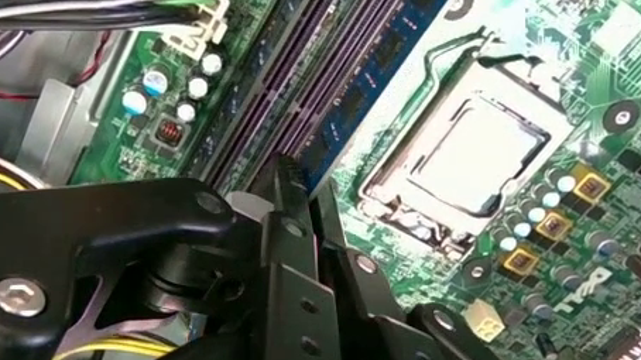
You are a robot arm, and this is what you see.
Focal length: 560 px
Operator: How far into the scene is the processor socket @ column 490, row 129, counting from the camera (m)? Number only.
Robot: 0.187
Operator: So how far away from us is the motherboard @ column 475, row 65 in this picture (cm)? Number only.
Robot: 17.7
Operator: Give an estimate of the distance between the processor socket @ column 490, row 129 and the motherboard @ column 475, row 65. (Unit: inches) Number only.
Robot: 0.9
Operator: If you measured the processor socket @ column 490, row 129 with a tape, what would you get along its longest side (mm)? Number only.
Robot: 65
